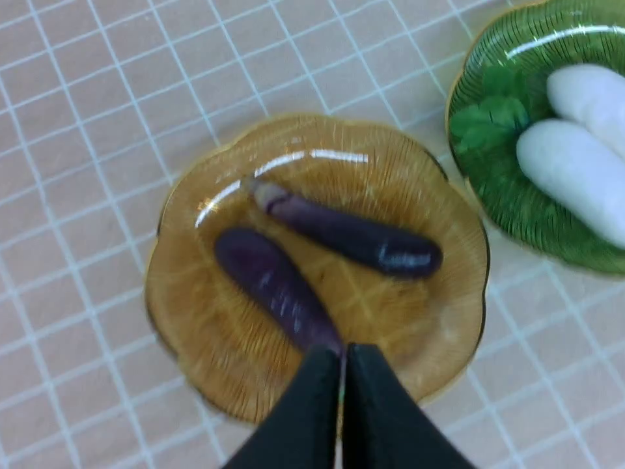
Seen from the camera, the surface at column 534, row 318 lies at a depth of 44.3 cm.
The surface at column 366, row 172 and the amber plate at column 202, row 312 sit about 16.7 cm from each other.
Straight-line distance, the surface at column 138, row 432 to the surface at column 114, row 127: 24.3 cm.
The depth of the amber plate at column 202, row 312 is 43.9 cm.
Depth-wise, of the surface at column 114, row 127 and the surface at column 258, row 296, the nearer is the surface at column 258, row 296.
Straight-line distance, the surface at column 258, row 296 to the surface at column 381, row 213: 12.1 cm.
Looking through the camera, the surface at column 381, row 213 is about 46.5 cm away.
